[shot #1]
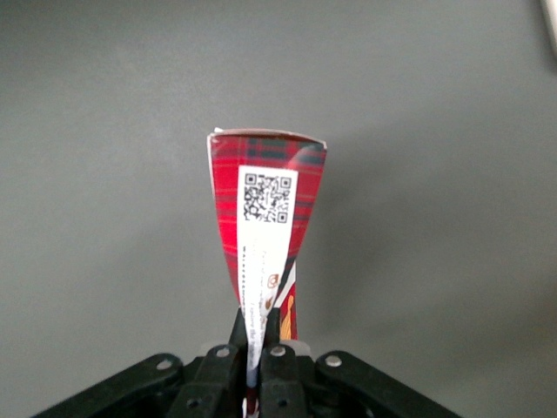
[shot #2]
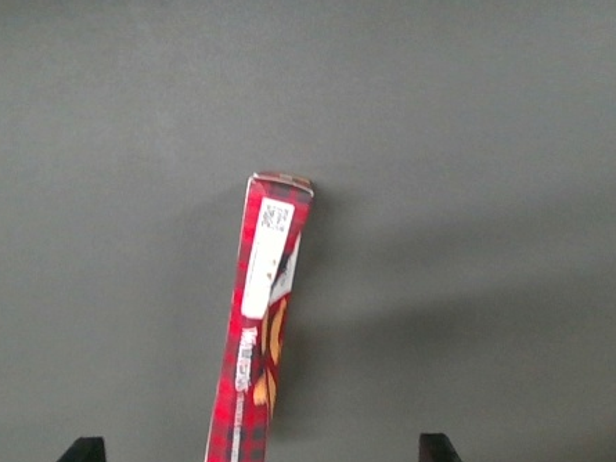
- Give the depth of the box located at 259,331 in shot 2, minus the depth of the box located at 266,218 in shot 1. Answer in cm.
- 22.7 cm
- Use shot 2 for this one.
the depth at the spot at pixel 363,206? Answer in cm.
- 42.7 cm
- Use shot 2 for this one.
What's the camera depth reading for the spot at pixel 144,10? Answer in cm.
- 40.3 cm
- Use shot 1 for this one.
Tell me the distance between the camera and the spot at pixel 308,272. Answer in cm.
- 38.9 cm
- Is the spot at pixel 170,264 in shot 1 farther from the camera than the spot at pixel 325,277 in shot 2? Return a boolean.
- false
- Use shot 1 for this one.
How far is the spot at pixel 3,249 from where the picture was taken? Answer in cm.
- 36.3 cm
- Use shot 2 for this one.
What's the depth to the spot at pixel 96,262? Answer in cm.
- 42.9 cm
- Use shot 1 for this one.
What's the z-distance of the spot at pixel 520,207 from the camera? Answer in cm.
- 38.7 cm
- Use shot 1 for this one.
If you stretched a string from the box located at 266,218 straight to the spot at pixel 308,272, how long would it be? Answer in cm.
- 29.1 cm
